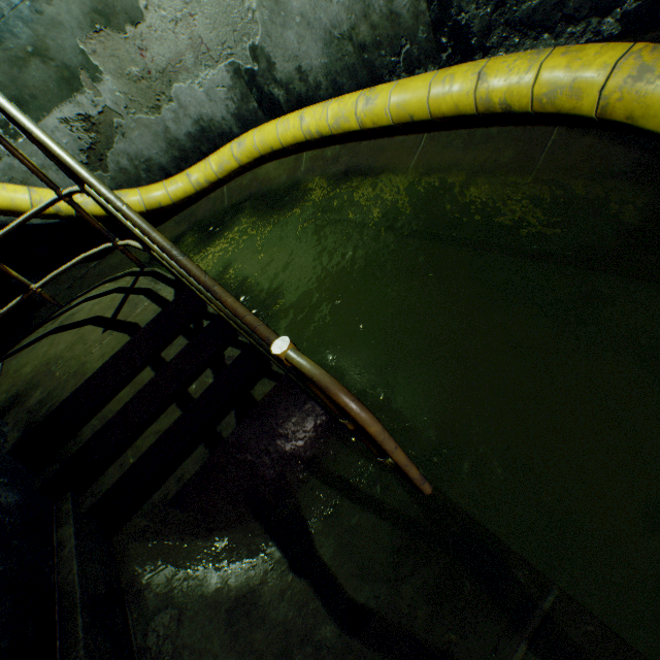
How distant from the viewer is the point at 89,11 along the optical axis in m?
4.18

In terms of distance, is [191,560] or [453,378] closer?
[191,560]

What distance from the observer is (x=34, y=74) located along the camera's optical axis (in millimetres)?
4492

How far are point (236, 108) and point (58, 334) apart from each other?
406 cm

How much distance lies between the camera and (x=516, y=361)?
6.34 ft

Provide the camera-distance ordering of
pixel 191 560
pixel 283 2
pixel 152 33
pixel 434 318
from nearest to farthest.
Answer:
pixel 191 560, pixel 434 318, pixel 283 2, pixel 152 33

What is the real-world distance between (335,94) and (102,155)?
152 inches

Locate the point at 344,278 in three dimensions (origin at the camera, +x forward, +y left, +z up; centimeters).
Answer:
(316, -14, 49)

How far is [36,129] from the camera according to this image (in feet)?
4.52

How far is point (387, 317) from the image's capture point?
2.61 meters

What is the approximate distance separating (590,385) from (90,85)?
6778mm

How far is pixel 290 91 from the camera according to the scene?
4457mm

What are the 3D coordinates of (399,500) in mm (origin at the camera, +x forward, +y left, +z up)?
(1627, -343, -841)

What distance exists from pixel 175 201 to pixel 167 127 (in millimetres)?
1093

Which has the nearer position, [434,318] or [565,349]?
[565,349]

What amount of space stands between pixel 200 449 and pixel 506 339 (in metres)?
1.97

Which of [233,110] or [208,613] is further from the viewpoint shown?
[233,110]

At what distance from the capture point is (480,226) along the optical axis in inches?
101

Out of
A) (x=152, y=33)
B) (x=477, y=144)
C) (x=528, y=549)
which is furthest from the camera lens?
(x=152, y=33)

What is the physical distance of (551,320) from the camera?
1.99m

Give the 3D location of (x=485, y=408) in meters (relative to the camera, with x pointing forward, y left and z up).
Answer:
(1.84, -0.87, -0.44)

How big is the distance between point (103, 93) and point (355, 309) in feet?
17.0

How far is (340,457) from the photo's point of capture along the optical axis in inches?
73.4
